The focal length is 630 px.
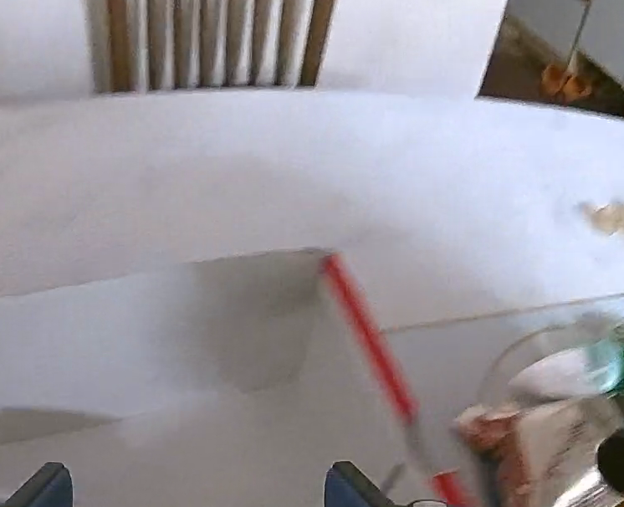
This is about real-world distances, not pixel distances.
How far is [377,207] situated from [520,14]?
288.4 centimetres

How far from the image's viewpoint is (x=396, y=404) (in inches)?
10.02

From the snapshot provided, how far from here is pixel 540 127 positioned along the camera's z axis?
2.253 feet

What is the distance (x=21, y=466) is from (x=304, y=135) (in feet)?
1.259

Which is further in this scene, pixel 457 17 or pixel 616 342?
pixel 457 17

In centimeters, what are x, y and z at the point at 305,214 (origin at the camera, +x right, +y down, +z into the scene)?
(-0.5, -3.0, 48.9)

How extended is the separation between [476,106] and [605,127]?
0.661 ft

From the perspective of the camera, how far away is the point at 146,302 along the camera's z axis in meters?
0.277

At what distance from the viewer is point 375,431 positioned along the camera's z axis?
0.274 metres

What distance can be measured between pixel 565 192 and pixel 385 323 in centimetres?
29.3

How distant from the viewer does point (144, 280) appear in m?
0.269

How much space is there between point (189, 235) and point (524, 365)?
0.845ft

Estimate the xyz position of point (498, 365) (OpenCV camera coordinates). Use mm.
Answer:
(132, 74, 418)

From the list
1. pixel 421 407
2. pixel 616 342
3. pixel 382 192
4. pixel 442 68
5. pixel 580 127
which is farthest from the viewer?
pixel 442 68

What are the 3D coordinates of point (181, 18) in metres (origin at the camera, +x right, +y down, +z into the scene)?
(-0.230, -0.449, 1.112)

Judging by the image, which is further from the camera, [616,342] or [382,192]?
[382,192]

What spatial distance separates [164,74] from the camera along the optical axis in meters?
1.171

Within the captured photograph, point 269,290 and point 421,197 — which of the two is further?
point 421,197

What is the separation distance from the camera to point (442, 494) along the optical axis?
225mm

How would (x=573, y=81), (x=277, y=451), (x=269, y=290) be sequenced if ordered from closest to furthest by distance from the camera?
(x=269, y=290) < (x=277, y=451) < (x=573, y=81)

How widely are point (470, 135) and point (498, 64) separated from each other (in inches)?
90.67

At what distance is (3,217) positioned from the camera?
1.403 ft

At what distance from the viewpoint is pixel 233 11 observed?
45.17 inches
